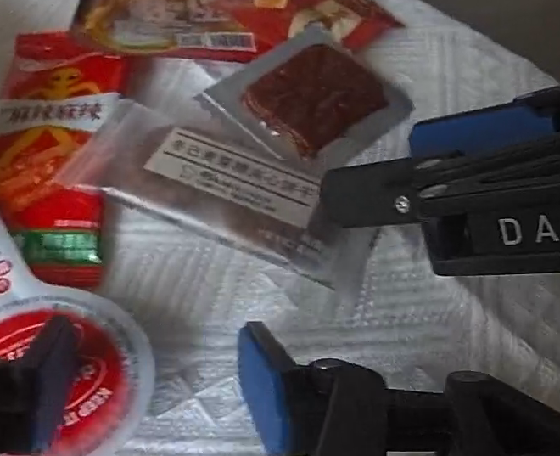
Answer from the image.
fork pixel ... Fork not visible
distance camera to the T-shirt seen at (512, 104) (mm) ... No T-shirt in this image
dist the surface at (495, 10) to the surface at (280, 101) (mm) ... 1327
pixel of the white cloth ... (448, 301)
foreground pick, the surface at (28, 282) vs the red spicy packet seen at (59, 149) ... surface at (28, 282)
